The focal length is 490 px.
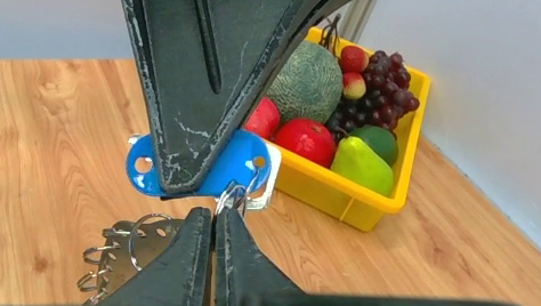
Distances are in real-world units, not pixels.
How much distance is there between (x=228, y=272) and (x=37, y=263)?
1.252 feet

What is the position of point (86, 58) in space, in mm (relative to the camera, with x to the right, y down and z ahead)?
(-286, -147, 735)

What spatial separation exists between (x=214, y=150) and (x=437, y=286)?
0.465 meters

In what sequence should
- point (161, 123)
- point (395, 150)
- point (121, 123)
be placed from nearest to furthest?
point (161, 123) < point (121, 123) < point (395, 150)

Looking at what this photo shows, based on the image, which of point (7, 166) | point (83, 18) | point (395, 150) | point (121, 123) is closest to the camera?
point (7, 166)

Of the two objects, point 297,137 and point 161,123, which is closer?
point 161,123

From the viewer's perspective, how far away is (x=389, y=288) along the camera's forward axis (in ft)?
1.724

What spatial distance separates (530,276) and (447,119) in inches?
10.82

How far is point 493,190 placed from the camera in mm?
743

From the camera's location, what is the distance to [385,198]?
54.0 cm

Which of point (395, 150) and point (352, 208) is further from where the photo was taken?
point (395, 150)

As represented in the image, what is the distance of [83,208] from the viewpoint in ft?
1.559

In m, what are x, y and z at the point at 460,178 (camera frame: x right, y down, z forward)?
(0.269, 0.037, 0.736)

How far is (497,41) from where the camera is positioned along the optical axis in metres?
0.726

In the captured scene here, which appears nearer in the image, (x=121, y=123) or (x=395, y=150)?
(x=121, y=123)

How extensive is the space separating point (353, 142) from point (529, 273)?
276 mm

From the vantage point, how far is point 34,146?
518mm

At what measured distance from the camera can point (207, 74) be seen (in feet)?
0.519

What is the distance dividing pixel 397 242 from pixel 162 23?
48.6 cm

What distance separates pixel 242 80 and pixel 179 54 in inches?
0.88

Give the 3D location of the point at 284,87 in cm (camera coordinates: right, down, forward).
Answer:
(1.5, -8.0, 60.4)

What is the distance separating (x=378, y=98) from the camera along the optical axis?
2.260ft

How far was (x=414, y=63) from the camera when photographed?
2.775ft
